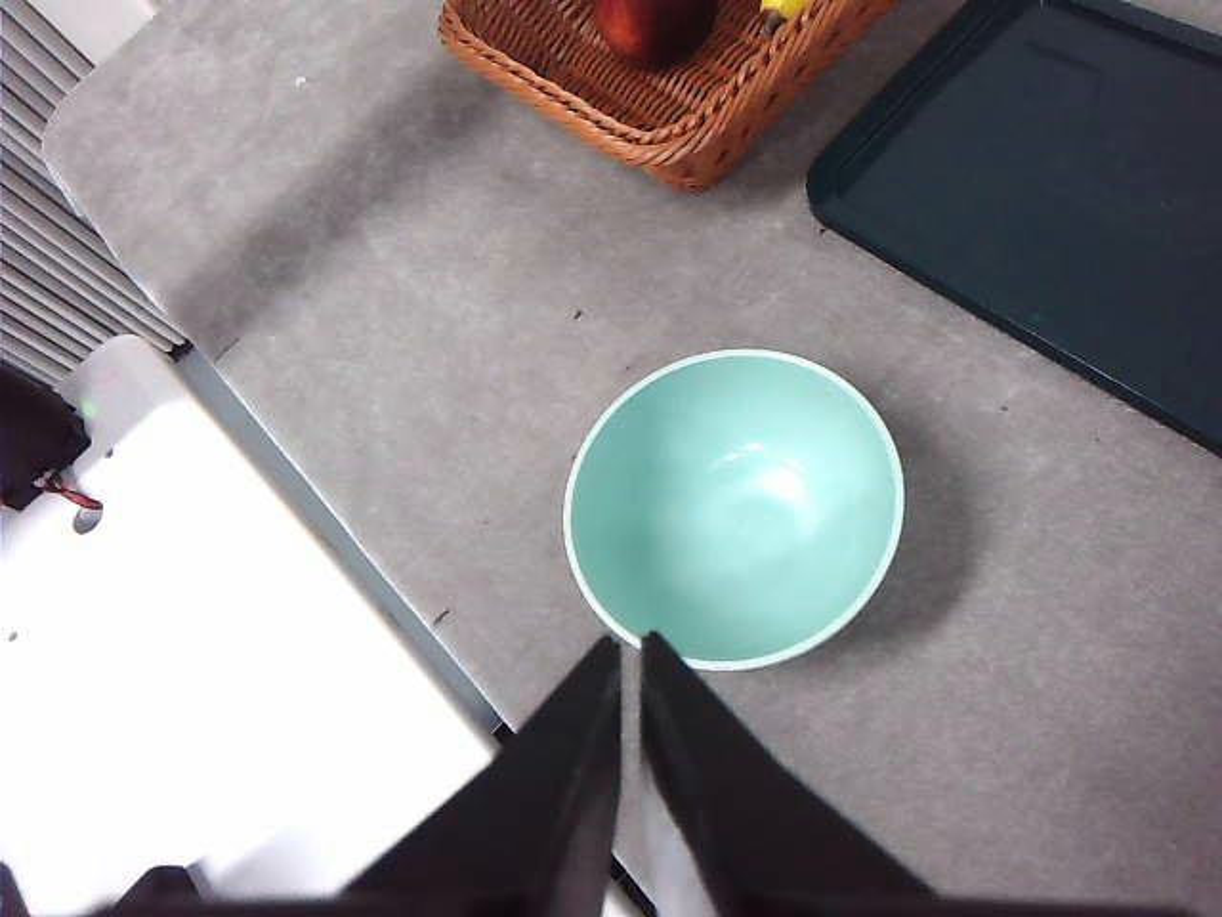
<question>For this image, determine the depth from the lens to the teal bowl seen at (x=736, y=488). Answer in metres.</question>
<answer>0.359 m</answer>
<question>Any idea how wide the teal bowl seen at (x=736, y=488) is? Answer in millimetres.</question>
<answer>122 mm</answer>
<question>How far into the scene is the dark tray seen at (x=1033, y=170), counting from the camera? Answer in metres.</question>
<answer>0.374 m</answer>
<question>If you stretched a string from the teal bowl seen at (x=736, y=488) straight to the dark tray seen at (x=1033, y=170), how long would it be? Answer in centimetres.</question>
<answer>19.0 cm</answer>
